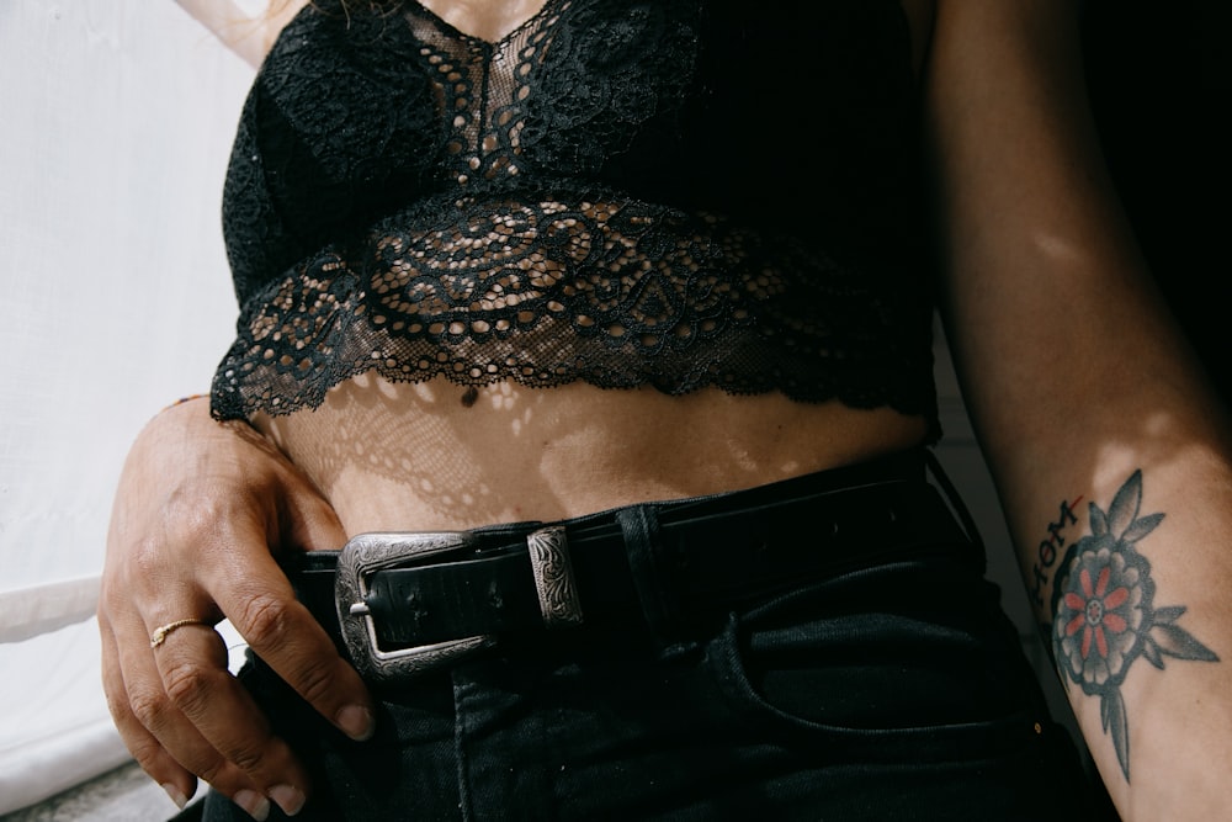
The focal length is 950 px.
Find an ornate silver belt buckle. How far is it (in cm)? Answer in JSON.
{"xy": [361, 618], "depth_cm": 34.7}
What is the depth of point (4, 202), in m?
0.482
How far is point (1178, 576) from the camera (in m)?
0.319
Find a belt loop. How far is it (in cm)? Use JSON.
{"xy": [959, 509], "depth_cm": 42.9}
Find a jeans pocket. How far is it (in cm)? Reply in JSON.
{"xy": [872, 685], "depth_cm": 33.6}
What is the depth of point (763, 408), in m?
0.359
